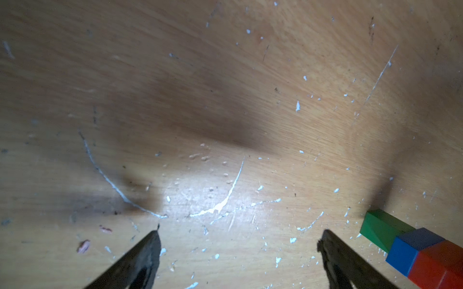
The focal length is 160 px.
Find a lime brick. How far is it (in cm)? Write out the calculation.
Location: (381, 227)
Edges: (376, 245), (393, 216)
Span in pixels = sqrt((393 - 376)^2 + (245 - 216)^2) = 34 px
Physical span: about 4.2 cm
Distance from the camera = focal length * physical span / span in pixels = 160 * 4.2 / 34 = 19.8 cm
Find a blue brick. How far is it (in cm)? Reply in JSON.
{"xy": [413, 241], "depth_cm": 17.1}
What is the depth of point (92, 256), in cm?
10.6
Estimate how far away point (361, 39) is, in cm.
14.0
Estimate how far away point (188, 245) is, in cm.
13.0
